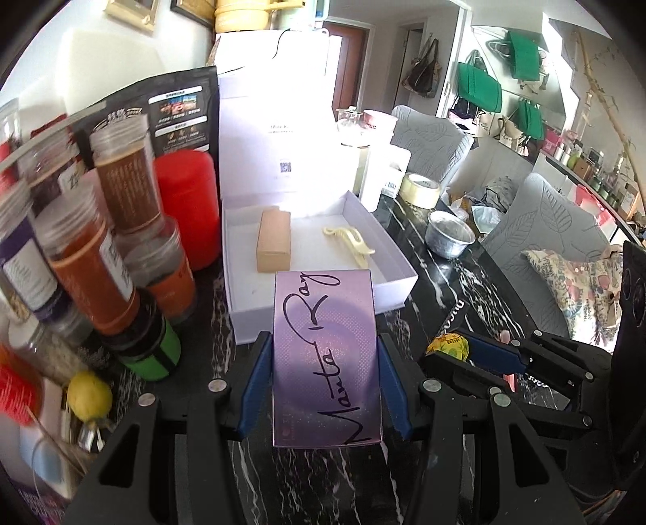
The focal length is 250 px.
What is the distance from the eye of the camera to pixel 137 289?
0.641 ft

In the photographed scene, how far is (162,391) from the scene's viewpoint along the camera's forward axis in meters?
0.202

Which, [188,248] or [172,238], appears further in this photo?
[188,248]

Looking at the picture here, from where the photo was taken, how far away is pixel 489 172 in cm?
179.1

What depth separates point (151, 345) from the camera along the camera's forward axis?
17.9cm

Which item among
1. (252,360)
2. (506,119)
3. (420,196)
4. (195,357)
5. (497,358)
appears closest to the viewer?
(252,360)

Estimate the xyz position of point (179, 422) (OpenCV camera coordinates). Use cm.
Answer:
(-4.7, 5.0, 6.2)

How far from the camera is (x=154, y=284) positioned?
0.209 metres

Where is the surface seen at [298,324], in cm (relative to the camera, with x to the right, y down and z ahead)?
(-1.1, 2.5, 11.6)

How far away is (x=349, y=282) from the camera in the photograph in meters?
0.126

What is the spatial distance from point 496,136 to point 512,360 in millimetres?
2574

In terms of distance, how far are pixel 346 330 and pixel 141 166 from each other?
8.32 inches

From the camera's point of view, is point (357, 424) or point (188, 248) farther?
point (188, 248)

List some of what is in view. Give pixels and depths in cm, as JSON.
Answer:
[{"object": "ball", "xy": [448, 347], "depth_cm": 13.0}, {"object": "tan cardboard box", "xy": [274, 242], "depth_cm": 32.6}, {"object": "open white gift box", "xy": [242, 315], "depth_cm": 22.9}, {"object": "metal bowl", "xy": [450, 238], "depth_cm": 37.2}, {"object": "pale yellow clip", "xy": [351, 240], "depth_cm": 35.6}, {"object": "black pouch", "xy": [177, 117], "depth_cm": 26.9}]

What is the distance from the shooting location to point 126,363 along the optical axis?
6.62 inches

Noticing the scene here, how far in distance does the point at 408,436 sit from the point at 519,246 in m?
0.679

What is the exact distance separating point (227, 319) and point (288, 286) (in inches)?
7.45

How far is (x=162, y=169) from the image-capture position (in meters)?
0.229
